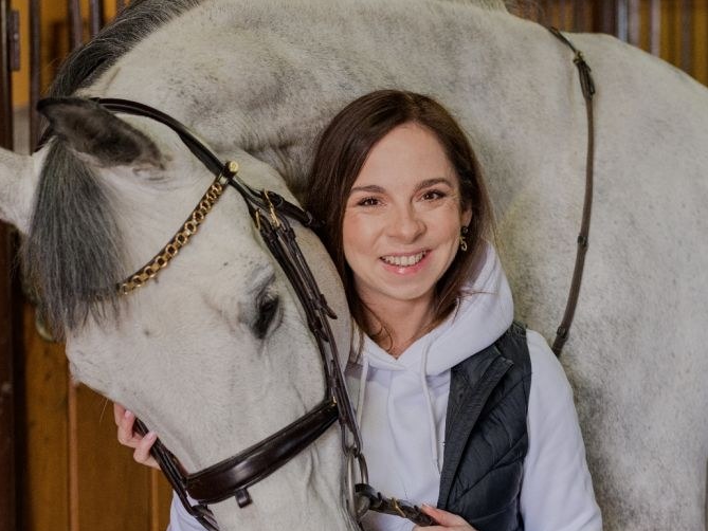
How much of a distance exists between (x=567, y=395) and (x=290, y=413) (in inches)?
13.3

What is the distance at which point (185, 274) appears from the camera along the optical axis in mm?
1149

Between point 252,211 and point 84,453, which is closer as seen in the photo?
point 252,211

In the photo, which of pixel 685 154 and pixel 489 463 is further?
pixel 685 154

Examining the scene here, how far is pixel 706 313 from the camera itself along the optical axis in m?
1.60

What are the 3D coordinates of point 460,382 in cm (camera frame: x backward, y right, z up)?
(-129, 11, -13)

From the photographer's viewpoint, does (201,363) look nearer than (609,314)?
Yes

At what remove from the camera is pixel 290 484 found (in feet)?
3.83

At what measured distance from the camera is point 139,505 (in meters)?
2.26

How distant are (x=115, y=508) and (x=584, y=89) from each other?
1161 mm

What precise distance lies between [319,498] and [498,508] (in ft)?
0.69

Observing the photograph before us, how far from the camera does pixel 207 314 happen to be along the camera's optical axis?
1.14 meters

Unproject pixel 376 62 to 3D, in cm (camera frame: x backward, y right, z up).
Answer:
(-148, 3, 25)

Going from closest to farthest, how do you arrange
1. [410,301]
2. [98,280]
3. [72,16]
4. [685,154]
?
1. [98,280]
2. [410,301]
3. [685,154]
4. [72,16]

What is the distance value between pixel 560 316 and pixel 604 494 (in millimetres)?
232

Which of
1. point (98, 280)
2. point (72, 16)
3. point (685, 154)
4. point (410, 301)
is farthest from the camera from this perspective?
point (72, 16)

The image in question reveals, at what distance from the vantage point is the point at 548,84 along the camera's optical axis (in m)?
1.63

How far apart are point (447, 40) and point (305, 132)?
10.6 inches

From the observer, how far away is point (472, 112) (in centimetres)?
155

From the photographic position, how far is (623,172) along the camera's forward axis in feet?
5.31

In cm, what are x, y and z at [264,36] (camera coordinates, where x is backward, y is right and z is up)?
(-141, -10, 26)

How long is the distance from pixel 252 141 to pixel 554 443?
0.47m

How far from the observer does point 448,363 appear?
50.5 inches
